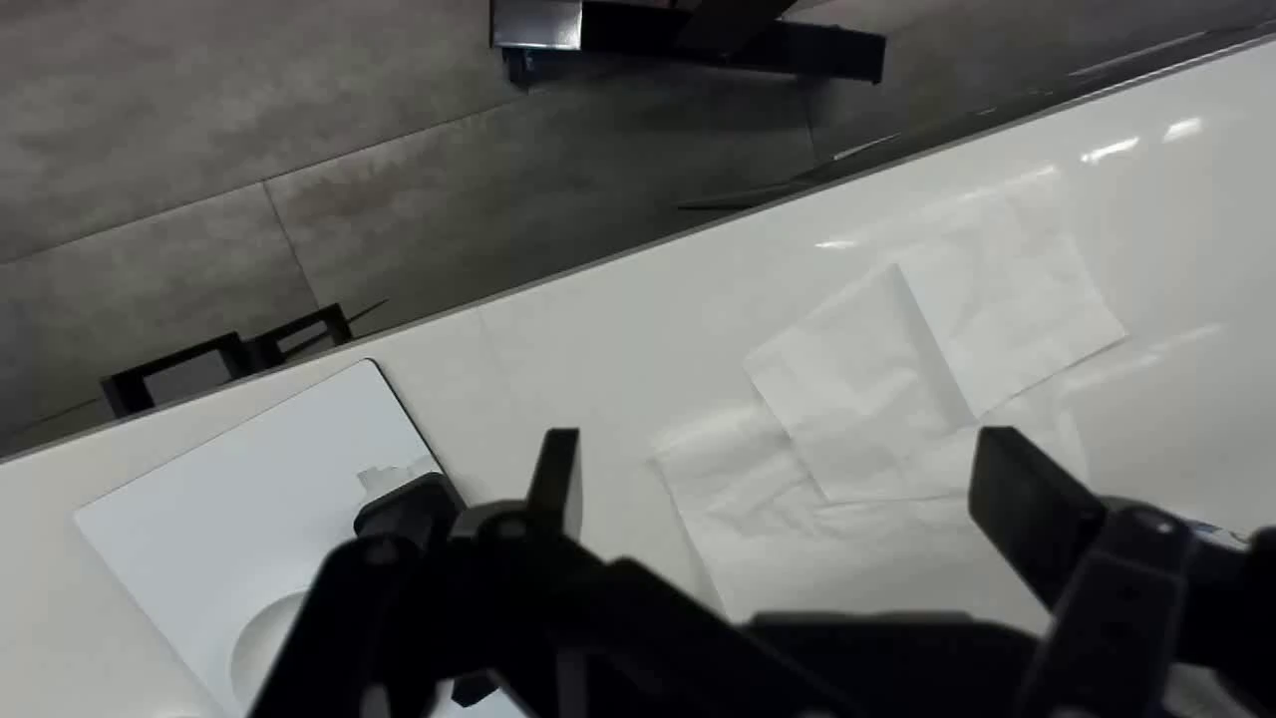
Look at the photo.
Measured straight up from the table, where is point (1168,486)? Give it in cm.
0 centimeters.
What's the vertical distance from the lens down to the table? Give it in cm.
45 centimeters.
